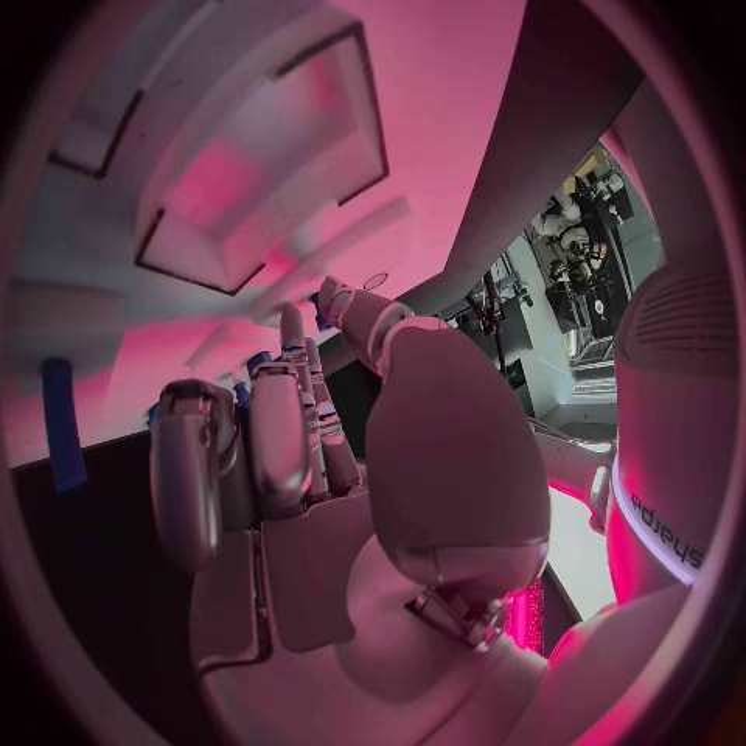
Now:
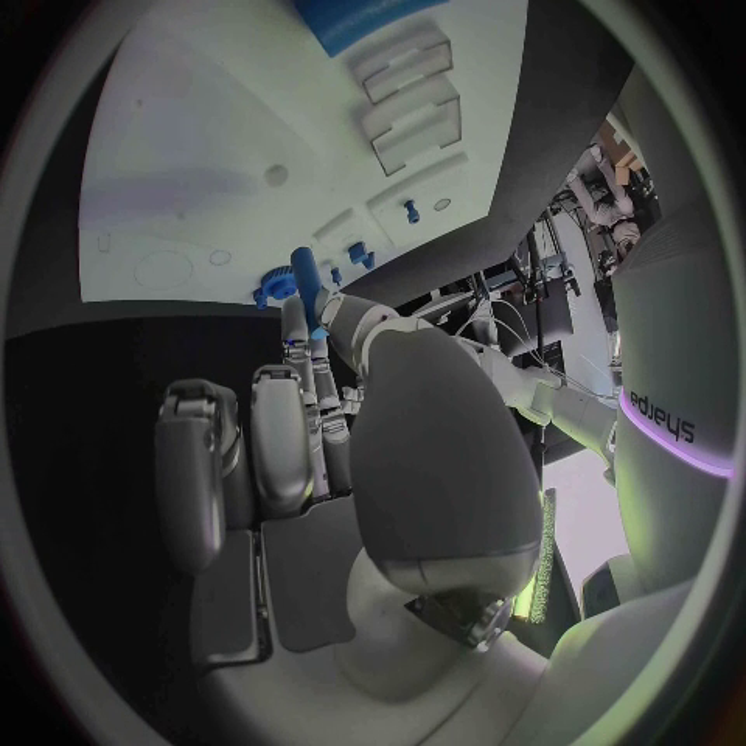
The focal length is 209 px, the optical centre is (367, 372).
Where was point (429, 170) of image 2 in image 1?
[341, 240]
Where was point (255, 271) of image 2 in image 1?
[137, 409]
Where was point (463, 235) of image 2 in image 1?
[412, 294]
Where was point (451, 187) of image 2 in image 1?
[386, 256]
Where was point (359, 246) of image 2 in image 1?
[260, 359]
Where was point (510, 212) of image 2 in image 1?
[470, 258]
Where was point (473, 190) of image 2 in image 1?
[422, 249]
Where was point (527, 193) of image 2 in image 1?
[492, 234]
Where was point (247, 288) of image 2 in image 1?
[140, 419]
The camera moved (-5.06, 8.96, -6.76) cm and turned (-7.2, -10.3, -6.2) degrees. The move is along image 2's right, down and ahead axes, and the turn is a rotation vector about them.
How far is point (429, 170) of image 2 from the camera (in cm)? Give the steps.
Same point in image 1: (341, 240)
Lens distortion: too large to triangulate
Depth by eye: about 16.5 cm
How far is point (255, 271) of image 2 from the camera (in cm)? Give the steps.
Same point in image 1: (137, 409)
Lens distortion: too large to triangulate
Depth by eye: about 23.0 cm
